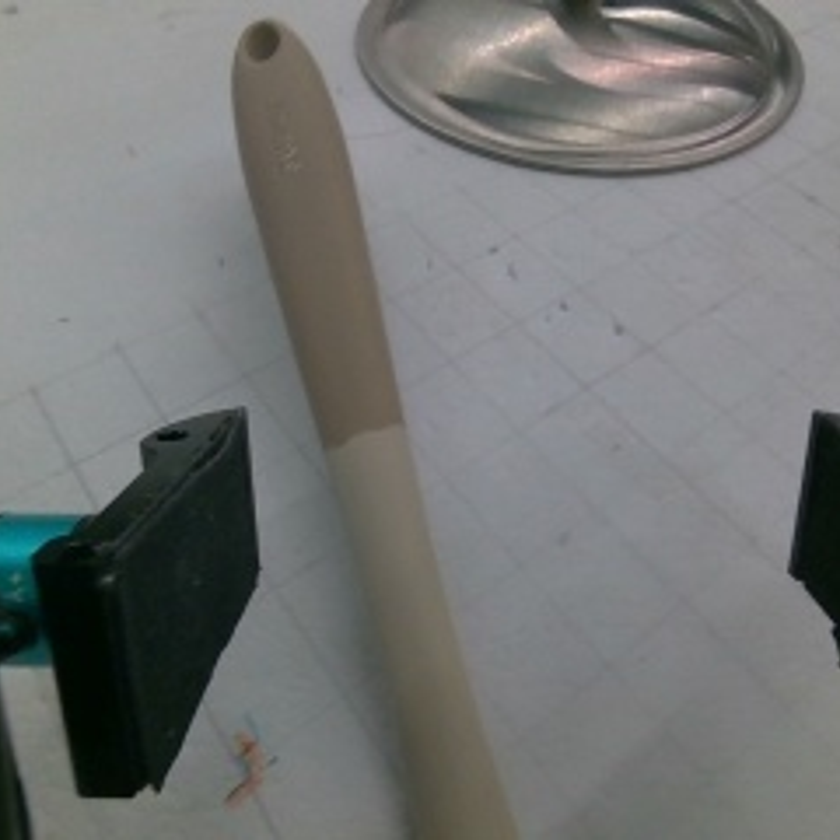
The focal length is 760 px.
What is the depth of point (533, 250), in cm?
19.6
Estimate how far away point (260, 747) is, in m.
0.123
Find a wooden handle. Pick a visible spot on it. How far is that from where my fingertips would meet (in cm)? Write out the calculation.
Where the fingertips would meet: pixel (516, 470), depth ≈ 11.4 cm
Wooden handle: pixel (439, 747), depth ≈ 12.3 cm
Forward = object depth − fingertip depth = 12.3 − 11.4 = 0.9 cm
Right of the fingertips ≈ -1.2 cm
Down from the fingertips ≈ 4.6 cm
Distance = √(forward² + right² + down²) = √(0.9² + (-1.2)² + 4.6²) = 4.8 cm
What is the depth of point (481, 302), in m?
0.184
